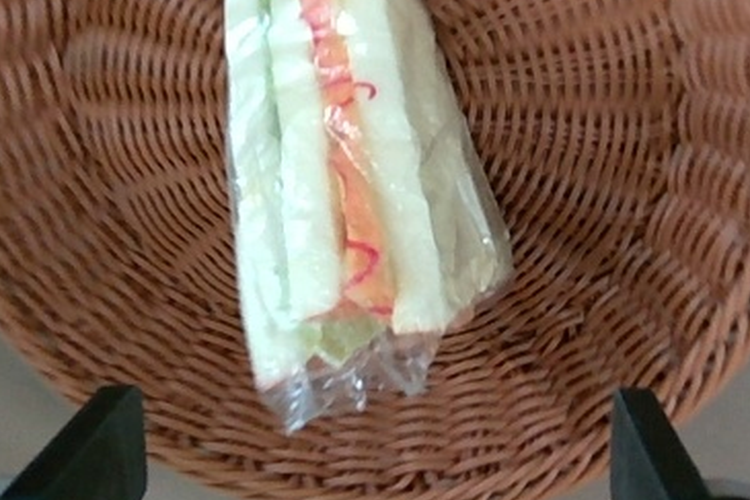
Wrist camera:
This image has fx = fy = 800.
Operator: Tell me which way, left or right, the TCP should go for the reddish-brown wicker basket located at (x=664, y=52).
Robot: right
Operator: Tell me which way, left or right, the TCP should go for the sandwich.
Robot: left
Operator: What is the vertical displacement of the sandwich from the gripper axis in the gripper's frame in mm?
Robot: 48 mm up
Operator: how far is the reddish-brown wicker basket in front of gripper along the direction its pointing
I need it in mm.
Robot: 112 mm
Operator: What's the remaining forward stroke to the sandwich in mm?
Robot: 40 mm
